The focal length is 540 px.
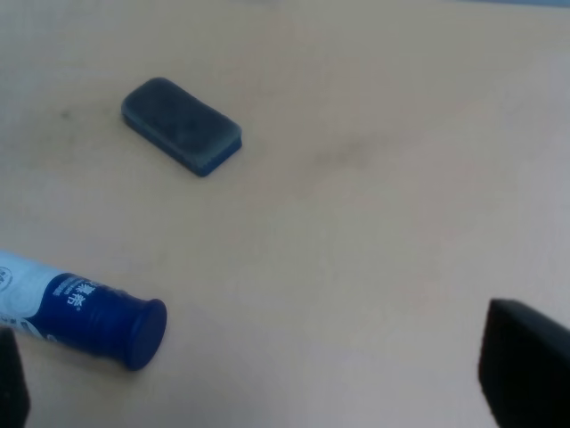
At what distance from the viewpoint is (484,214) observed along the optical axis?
1.457 feet

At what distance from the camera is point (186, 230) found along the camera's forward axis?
446mm

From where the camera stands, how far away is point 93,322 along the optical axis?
352mm

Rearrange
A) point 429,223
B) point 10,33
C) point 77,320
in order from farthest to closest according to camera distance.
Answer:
point 10,33
point 429,223
point 77,320

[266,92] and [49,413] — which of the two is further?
[266,92]

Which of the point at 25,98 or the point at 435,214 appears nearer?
the point at 435,214

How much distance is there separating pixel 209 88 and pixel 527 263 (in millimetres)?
330

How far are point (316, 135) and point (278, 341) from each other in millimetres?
202

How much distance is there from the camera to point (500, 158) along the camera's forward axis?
47.7cm

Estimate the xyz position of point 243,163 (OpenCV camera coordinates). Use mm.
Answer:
(-42, -55, 484)

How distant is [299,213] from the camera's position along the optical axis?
45.1 centimetres

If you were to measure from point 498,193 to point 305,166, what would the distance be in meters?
0.162

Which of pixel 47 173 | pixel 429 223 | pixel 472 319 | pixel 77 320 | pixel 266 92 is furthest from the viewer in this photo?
pixel 266 92

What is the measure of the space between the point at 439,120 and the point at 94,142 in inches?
12.49

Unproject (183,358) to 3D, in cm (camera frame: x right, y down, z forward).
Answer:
(-7.5, 9.3, 38.4)

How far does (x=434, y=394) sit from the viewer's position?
14.32 inches

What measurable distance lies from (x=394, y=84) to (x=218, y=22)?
0.208m

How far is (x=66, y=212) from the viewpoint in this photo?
460 millimetres

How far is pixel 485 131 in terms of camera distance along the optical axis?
0.495 m

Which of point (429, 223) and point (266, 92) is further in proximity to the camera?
point (266, 92)

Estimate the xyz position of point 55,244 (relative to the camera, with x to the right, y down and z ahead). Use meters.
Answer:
(-0.188, 0.015, 0.442)

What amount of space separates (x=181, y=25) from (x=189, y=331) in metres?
0.361

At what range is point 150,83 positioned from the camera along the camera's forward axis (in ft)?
1.700
